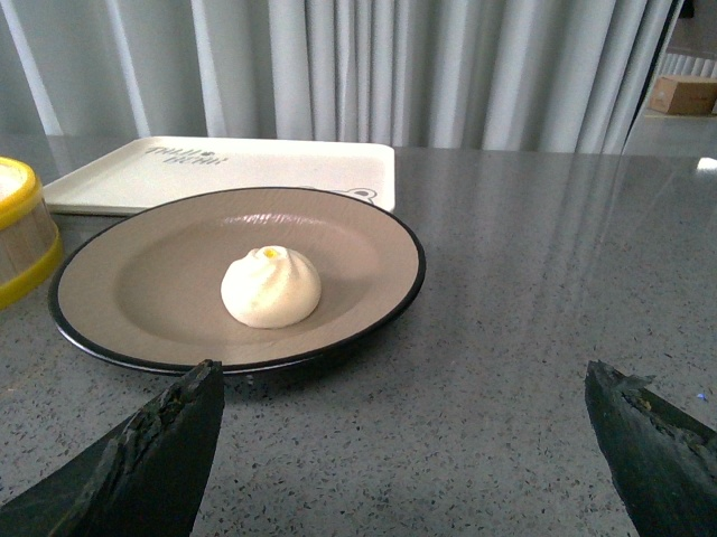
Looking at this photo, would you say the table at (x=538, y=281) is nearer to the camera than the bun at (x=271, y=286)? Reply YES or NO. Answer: NO
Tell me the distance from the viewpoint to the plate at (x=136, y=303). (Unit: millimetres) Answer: 270 millimetres
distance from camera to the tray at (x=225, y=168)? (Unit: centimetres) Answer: 59.8 centimetres
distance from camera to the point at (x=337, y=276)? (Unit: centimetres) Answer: 31.1 centimetres
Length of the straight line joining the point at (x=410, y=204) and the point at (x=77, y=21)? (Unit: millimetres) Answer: 595 millimetres
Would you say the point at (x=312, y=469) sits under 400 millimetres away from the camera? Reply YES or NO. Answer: YES
